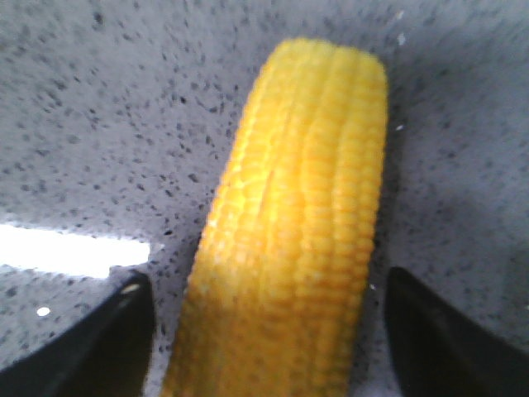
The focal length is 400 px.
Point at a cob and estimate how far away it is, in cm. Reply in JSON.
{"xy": [297, 240], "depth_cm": 9.8}
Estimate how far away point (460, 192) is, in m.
0.149
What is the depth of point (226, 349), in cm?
9.6
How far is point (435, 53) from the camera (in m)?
0.148
